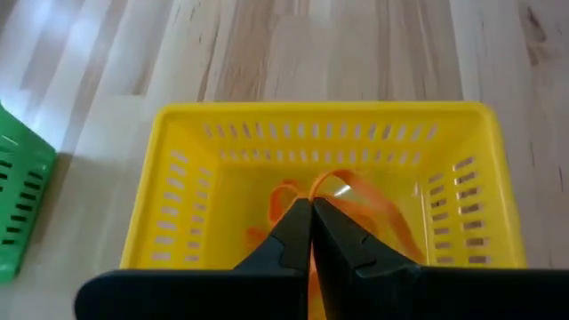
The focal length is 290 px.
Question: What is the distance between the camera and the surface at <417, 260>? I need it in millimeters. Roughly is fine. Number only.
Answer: 151

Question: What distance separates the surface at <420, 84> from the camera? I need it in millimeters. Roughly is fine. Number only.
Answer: 191

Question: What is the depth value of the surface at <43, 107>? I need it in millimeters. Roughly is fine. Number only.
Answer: 224

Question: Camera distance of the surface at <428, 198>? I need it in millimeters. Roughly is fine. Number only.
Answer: 160

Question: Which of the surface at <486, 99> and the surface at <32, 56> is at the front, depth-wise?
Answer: surface at <486, 99>

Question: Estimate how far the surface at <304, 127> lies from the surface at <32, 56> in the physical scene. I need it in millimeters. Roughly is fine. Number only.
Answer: 260

